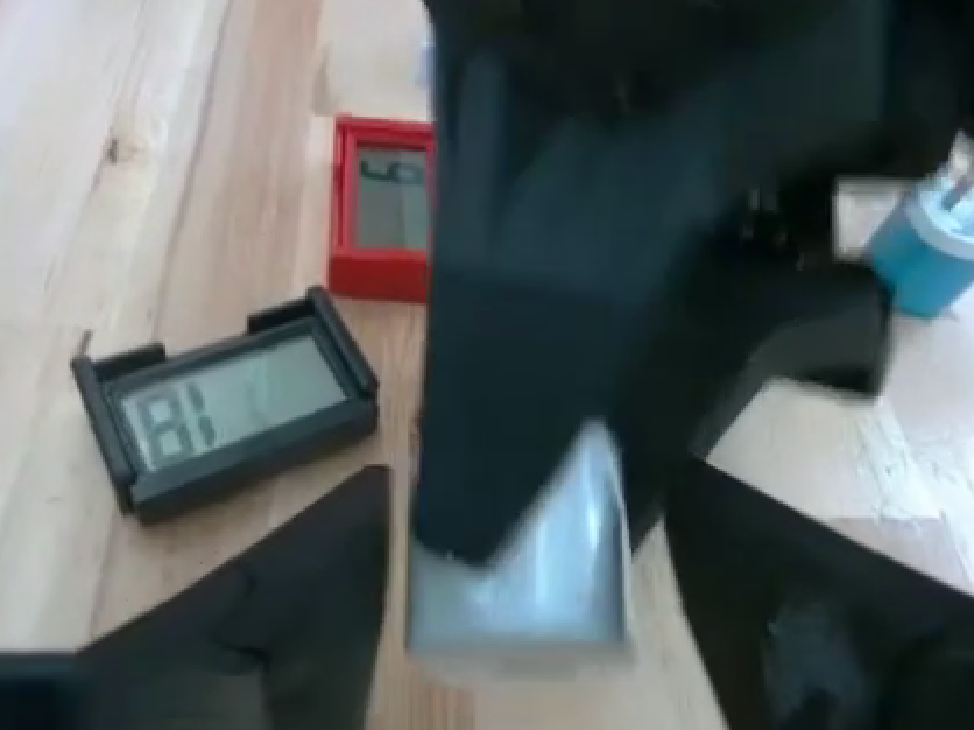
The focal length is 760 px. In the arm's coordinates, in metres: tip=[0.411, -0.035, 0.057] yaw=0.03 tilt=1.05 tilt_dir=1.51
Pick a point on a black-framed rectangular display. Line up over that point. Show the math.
Black-framed rectangular display: pixel (213, 416)
Spot straight below the gripper: (537, 488)
Gap right in the image ~ -0.061 m
Gap up in the image ~ 0.044 m
Image right, in the arm's axes = (cos(yaw), sin(yaw)) = (cos(0.03), sin(0.03)) = (1.000, 0.030)
Image up, in the arm's axes = (-sin(yaw), cos(yaw)) = (-0.030, 1.000)
Move = gap right * image right + gap up * image up = -0.061 * (1.000, 0.030) + 0.044 * (-0.030, 1.000) = (-0.062, 0.042) m
New position = tip + move = (0.411, -0.035) + (-0.062, 0.042) = (0.349, 0.007) m
Length of the move = sqrt((-0.062)**2 + 0.042**2) = 0.075 m
Lined up before moving (within 0.02 m)? 0.075 >= 0.02, so no
